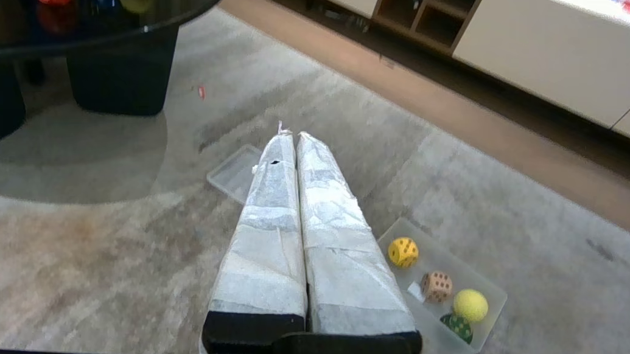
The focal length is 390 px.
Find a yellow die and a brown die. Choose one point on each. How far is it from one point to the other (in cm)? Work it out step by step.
Yellow die: pixel (403, 249), depth ~ 89.5 cm
Brown die: pixel (436, 280), depth ~ 85.0 cm
Gap across the image ~ 8.0 cm
Depth gap = 89.5 - 85.0 = 4.5 cm
Straight-line distance = sqrt(gap across the image**2 + depth gap**2) = sqrt(8.0**2 + 4.5**2) = 9.2 cm
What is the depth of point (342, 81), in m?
1.508
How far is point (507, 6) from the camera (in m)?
1.381
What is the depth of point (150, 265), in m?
0.822
